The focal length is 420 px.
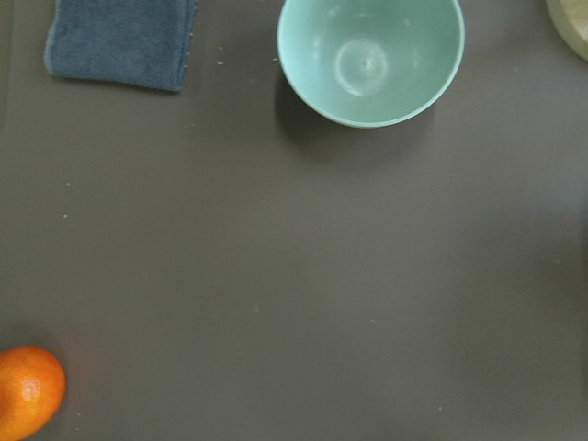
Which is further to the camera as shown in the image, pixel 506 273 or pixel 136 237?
pixel 136 237

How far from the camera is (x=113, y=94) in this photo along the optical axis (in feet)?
1.248

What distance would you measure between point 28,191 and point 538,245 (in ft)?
1.461

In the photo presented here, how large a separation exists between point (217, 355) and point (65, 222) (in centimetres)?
18.0

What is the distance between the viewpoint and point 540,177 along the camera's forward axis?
0.347m

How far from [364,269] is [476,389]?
132 millimetres

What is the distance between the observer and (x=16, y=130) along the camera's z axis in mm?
387

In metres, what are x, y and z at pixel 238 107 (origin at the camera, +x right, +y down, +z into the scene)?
(-0.049, -0.098, 0.370)

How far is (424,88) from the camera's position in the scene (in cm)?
32.0

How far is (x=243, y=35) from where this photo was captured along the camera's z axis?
1.220 feet

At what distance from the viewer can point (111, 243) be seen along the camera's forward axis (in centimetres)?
37.7

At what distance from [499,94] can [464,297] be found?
0.560ft

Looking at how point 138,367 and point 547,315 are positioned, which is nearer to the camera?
point 547,315

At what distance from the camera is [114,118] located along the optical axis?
380mm

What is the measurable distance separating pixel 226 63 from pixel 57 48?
15.0cm

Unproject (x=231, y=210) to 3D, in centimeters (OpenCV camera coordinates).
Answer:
(-5.5, -0.7, 36.8)

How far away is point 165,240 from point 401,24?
26.7 centimetres

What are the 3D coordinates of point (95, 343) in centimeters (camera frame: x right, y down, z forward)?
(-17.7, 11.0, 37.6)

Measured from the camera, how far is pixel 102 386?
374 mm

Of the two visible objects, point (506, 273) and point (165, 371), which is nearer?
point (506, 273)

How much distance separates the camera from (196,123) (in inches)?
14.68
